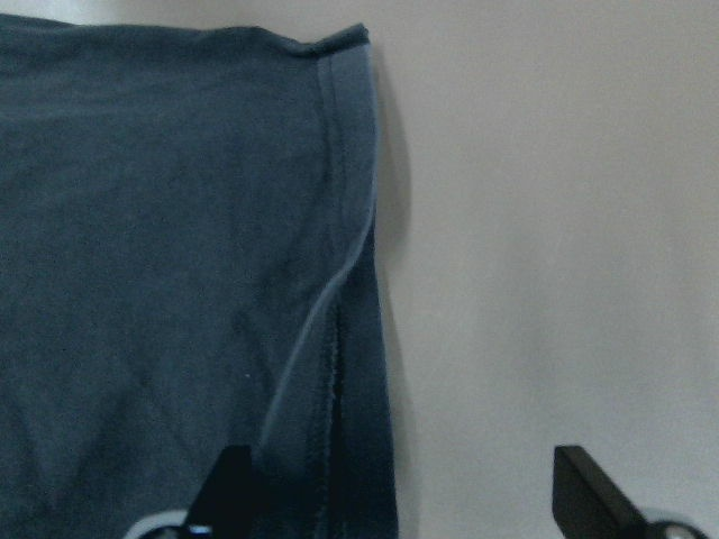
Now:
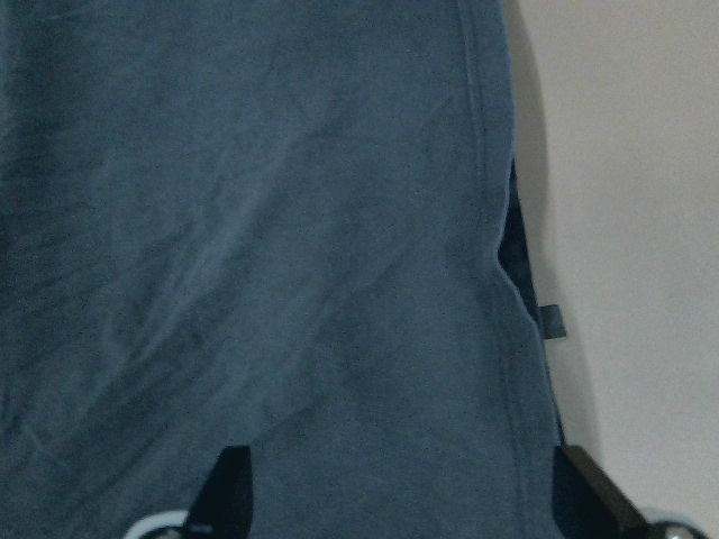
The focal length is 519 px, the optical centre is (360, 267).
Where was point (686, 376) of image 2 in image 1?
out of view
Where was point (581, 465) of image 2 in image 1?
on the gripper
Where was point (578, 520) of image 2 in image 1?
on the gripper
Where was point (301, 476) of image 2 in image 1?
out of view
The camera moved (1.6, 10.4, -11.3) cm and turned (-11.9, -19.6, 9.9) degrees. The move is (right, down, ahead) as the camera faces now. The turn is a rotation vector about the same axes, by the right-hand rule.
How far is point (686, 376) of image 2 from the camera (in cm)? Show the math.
Same point in image 1: out of view, so can't triangulate
Depth by eye ≈ 24.8 cm
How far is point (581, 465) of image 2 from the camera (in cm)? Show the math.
Same point in image 1: it moves with the camera, so can't triangulate
Depth by eye ≈ 13.0 cm
